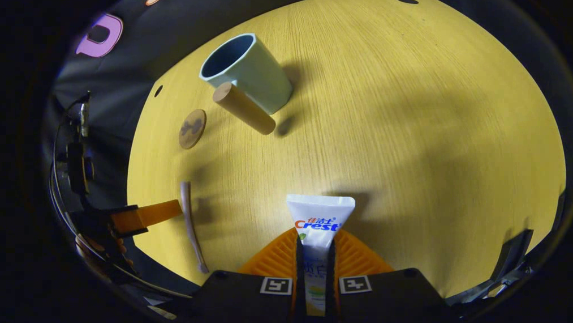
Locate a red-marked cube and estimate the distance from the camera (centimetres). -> no red-marked cube in this image
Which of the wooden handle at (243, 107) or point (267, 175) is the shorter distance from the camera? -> the wooden handle at (243, 107)
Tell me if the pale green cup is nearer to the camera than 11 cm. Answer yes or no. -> no
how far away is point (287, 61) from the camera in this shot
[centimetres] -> 25.2 cm
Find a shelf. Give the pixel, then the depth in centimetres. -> not in the image
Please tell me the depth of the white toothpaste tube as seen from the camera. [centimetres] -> 11.5 cm
